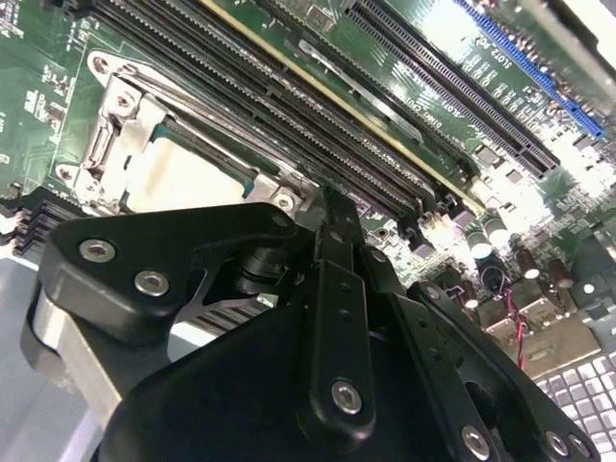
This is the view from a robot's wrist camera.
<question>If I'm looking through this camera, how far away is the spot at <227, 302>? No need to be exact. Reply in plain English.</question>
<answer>From the viewpoint of this photo, the spot at <227, 302> is 0.11 m away.</answer>
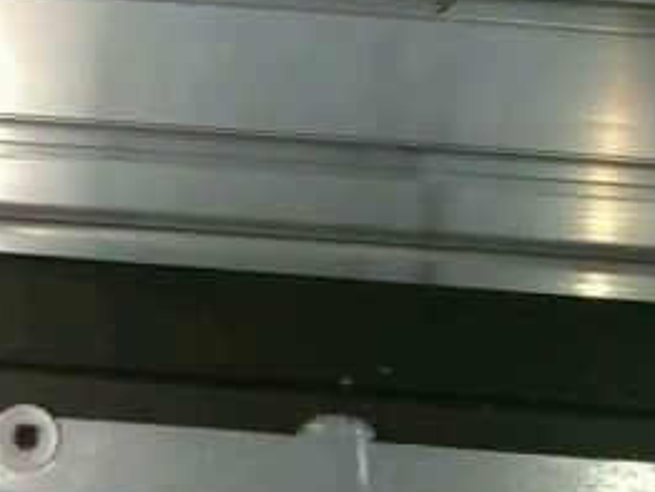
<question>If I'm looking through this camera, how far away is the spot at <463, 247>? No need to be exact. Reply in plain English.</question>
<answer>From the viewpoint of this photo, the spot at <463, 247> is 0.27 m away.</answer>
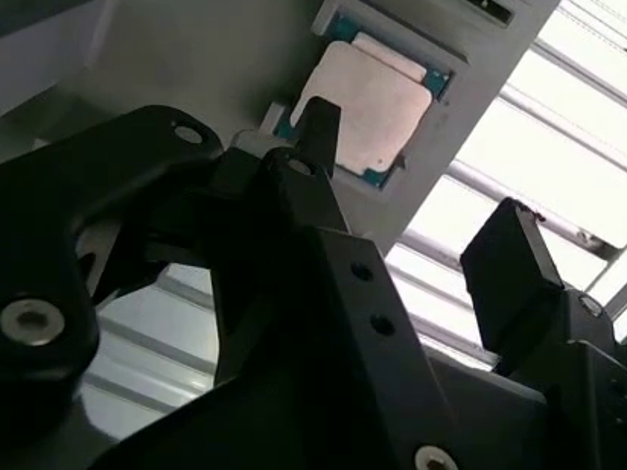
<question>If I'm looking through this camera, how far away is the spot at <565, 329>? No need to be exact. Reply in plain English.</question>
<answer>From the viewpoint of this photo, the spot at <565, 329> is 0.11 m away.</answer>
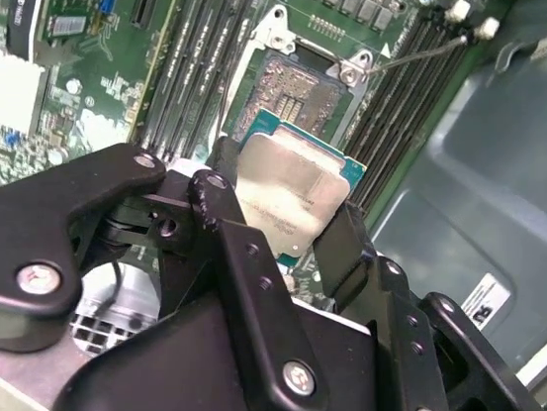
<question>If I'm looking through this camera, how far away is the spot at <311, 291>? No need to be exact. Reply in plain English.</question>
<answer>From the viewpoint of this photo, the spot at <311, 291> is 0.30 m away.</answer>
